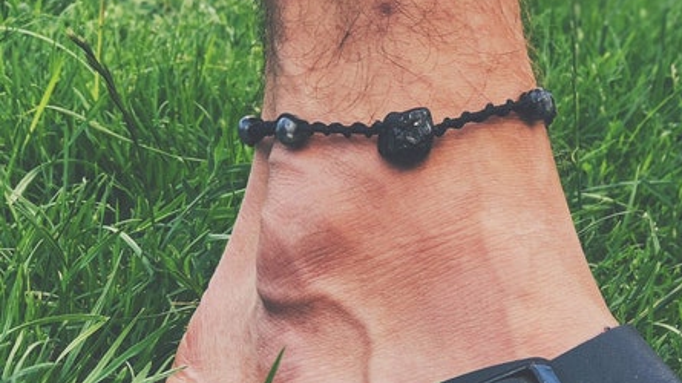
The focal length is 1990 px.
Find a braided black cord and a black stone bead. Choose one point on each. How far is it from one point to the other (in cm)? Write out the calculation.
Braided black cord: at (394, 127), depth ~ 51.6 cm
Black stone bead: at (406, 137), depth ~ 51.5 cm
Offset across the image ~ 0.4 cm
Depth offset = 51.6 - 51.5 = 0.1 cm
Distance = sqrt(offset across the image**2 + depth offset**2) = sqrt(0.4**2 + 0.1**2) = 0.4 cm
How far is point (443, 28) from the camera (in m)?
0.520
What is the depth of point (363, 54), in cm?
52.3
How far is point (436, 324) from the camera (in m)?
0.519
